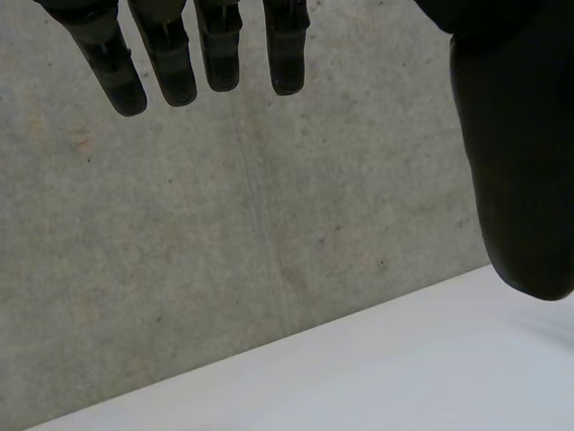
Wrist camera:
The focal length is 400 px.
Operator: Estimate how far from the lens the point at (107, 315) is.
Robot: 633 millimetres
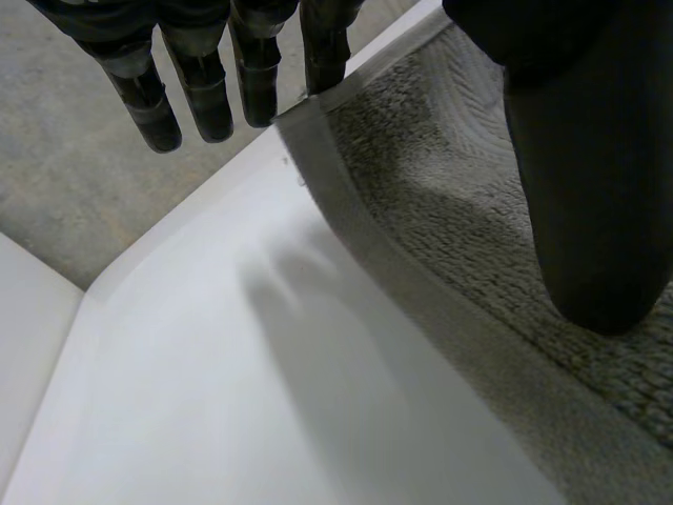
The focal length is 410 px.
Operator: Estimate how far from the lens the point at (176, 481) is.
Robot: 180 millimetres
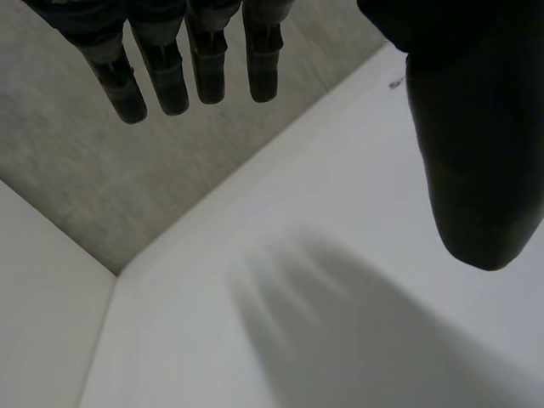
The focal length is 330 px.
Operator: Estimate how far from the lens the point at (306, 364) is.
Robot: 214 millimetres
